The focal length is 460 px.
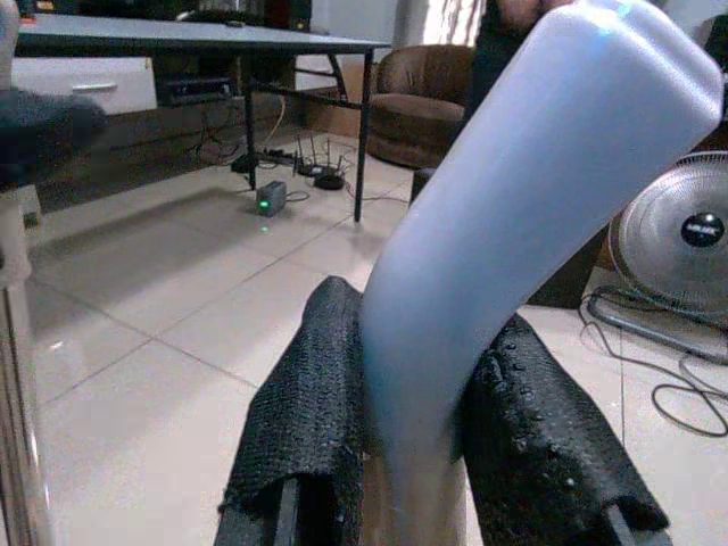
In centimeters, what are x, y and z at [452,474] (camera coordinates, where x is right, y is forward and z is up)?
(1.6, 8.1, -3.6)

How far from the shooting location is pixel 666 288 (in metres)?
1.211

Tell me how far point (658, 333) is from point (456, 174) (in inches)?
55.16

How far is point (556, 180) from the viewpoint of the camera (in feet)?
0.200

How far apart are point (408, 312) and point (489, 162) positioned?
0.025 meters

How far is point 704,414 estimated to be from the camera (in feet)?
3.256

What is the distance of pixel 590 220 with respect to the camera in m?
0.064

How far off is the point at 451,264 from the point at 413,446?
0.031 meters

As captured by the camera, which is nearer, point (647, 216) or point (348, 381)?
point (348, 381)

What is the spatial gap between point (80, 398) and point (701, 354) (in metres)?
1.436

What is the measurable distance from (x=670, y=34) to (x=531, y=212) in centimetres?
3.1

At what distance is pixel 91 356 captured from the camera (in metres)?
0.994

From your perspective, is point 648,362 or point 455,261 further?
point 648,362

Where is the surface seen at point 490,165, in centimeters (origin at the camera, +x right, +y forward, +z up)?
(1.8, 6.4, 1.4)

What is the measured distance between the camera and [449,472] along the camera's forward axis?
8.0 centimetres

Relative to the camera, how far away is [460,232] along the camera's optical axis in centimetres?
6.5

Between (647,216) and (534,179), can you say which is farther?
(647,216)

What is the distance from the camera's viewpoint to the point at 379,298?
0.076m

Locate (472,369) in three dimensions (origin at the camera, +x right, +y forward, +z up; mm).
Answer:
(17, 70, -15)

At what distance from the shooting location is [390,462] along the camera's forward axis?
0.255 feet
